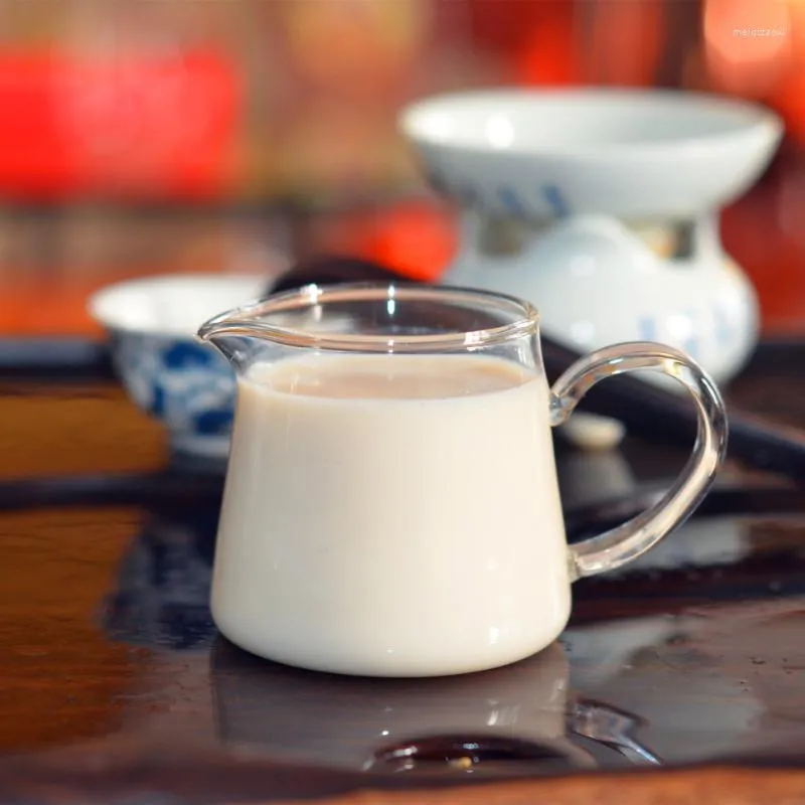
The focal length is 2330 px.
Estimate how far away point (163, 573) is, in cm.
56.1
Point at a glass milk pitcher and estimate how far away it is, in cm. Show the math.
Position in the image: (413, 478)
Endpoints: (223, 506), (722, 434)
Span in the image = sqrt((722 - 223)**2 + (506 - 434)**2) = 504 px
True span ~ 10.9 cm
Depth = focal length * true span / span in the image = 2330 * 10.9 / 504 = 50.4 cm
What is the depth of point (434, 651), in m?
0.50
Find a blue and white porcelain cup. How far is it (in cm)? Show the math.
Position in the image: (175, 353)
Endpoints: (155, 277), (207, 458)
Span in the image = sqrt((207 - 155)**2 + (458 - 277)**2) = 188 px
True span ~ 5.3 cm
Depth = focal length * true span / span in the image = 2330 * 5.3 / 188 = 65.7 cm
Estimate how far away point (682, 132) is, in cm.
71.7
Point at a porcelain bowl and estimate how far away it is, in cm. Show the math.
Position in the image: (590, 149)
Endpoints: (415, 149), (771, 152)
Span in the image = sqrt((771 - 415)**2 + (152 - 149)**2) = 356 px
True span ~ 10.3 cm
Depth = focal length * true span / span in the image = 2330 * 10.3 / 356 = 67.4 cm
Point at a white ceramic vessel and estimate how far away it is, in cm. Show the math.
Position in the image: (603, 209)
Endpoints: (400, 119), (751, 285)
Span in the image = sqrt((751 - 400)**2 + (285 - 119)**2) = 388 px
True span ~ 11.1 cm
Depth = focal length * true span / span in the image = 2330 * 11.1 / 388 = 66.7 cm
